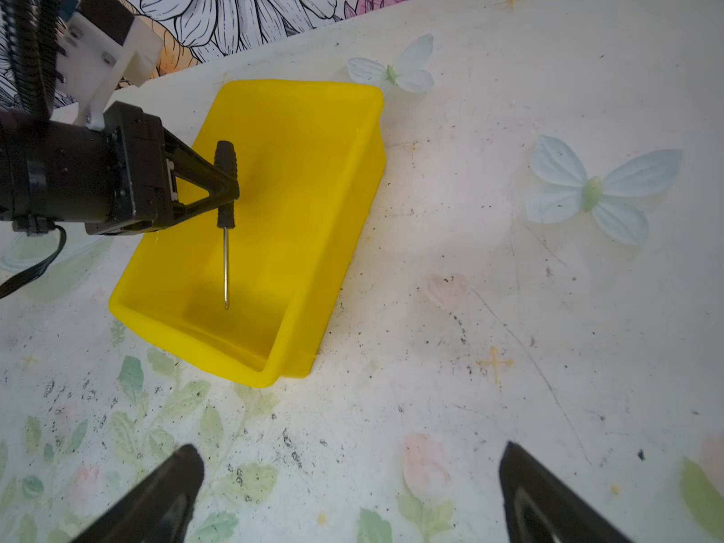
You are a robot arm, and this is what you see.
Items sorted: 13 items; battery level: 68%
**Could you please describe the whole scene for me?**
A black robotic gripper on the left is holding a dark-handled screwdriver over a yellow plastic bin. The bin rests on a pale, scuffed surface decorated with butterflies, flowers and leaves. Two blurry dark fingertips are visible along the bottom edge, and a colorful floral pattern shows at the top left.

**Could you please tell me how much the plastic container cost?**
I'm sorry, but the photo doesn't show what the container cost.

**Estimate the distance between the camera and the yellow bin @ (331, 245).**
About 9.3 inches

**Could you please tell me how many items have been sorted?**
So far, 13 items have been sorted.

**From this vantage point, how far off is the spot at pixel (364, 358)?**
About 10.2 inches

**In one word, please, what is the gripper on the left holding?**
Screwdriver

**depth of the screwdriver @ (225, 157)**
About 10.8 inches

